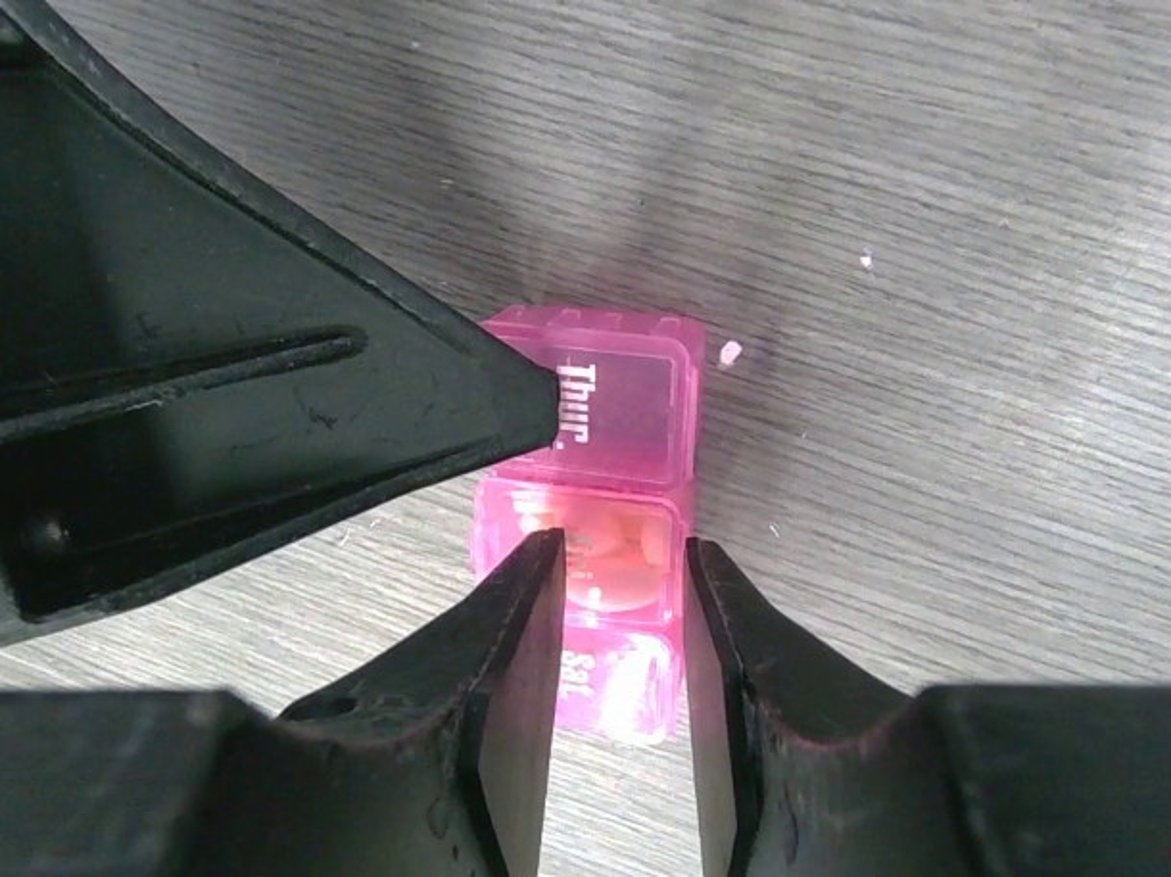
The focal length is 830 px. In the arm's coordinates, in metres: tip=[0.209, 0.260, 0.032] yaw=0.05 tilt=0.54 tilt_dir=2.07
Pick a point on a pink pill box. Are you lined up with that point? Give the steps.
Pink pill box: pixel (603, 488)
Where the gripper would land: (617, 557)
Gap right in the image ≈ -0.002 m
Gap up in the image ≈ 0.013 m
Image right, in the arm's axes = (cos(yaw), sin(yaw)) = (cos(0.05), sin(0.05)) = (0.999, 0.050)
Image up, in the arm's axes = (-sin(yaw), cos(yaw)) = (-0.050, 0.999)
Move = gap right × image right + gap up × image up = -0.002 × (0.999, 0.050) + 0.013 × (-0.050, 0.999) = (-0.003, 0.013) m
Goal = tip + move = (0.209, 0.260) + (-0.003, 0.013) = (0.206, 0.273) m
Length of the move = √((-0.003)² + 0.013²) = 0.013 m
Lined up (within 0.02 m)? 0.013 < 0.02, so yes
